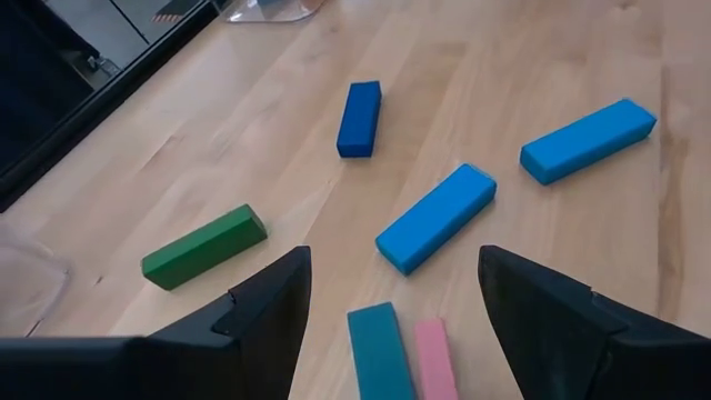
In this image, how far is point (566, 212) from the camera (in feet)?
0.667

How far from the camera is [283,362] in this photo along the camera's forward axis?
0.266 feet

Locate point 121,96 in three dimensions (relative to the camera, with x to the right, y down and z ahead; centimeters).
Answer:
(-26.6, -12.1, 40.2)

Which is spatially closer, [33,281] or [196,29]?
[33,281]

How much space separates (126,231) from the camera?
27.6 cm

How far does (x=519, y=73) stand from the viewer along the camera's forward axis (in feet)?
0.919

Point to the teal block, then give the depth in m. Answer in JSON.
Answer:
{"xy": [379, 349], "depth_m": 0.169}

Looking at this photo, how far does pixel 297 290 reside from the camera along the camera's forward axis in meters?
0.088

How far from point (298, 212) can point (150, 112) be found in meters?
0.238

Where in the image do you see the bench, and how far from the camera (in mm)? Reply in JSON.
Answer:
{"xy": [533, 77], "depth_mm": 275}

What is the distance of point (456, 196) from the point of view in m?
0.210

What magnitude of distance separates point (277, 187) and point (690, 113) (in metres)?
0.275

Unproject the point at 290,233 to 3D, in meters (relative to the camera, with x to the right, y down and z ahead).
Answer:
(-0.045, 0.020, 0.240)

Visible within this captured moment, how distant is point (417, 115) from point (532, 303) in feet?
0.728

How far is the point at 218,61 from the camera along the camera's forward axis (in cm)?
40.6

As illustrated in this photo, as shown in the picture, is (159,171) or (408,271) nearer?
(408,271)

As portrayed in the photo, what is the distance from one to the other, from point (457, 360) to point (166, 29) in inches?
19.72

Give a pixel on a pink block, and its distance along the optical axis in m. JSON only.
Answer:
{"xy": [434, 358], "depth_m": 0.152}

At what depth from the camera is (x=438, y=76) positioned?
0.301m

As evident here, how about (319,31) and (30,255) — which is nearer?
(30,255)
